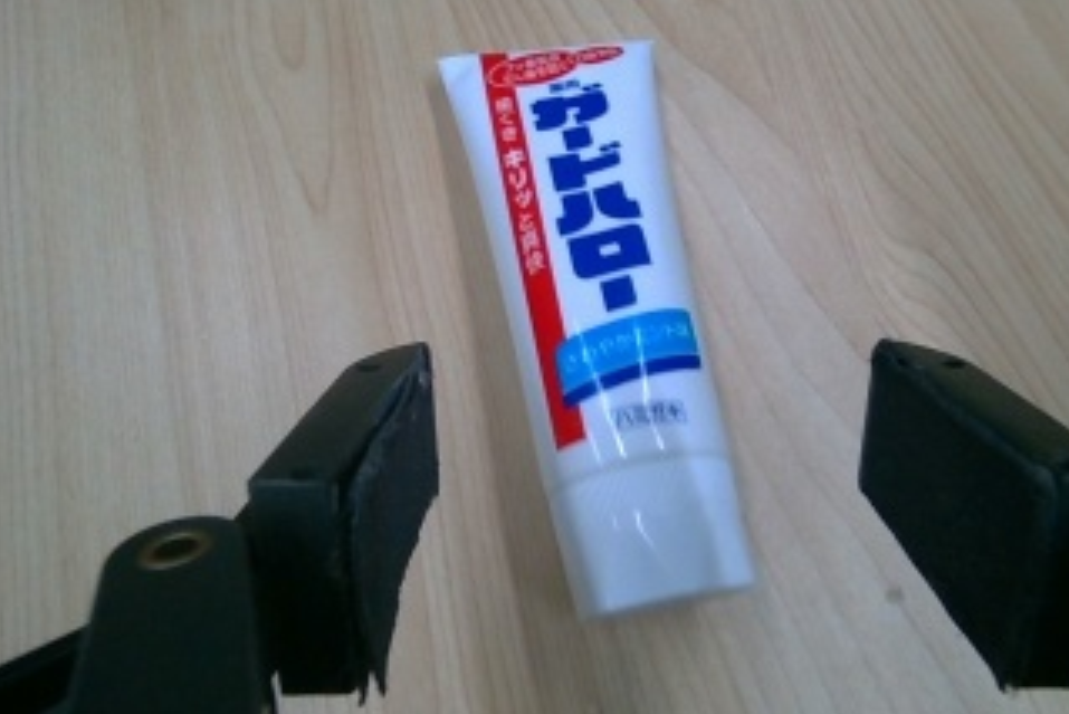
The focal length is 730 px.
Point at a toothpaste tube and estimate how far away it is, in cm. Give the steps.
Location: (591, 296)
Edges: (513, 339), (690, 303)
Apparent size = sqrt((690 - 513)**2 + (339 - 303)**2) = 181 px
Real size ~ 3.9 cm
Distance from the camera = focal length * real size / apparent size = 730 * 3.9 / 181 = 15.7 cm
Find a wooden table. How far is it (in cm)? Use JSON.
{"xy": [82, 189], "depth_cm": 18.9}
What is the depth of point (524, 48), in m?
0.22
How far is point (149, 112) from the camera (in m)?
0.20
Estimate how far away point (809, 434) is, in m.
0.18
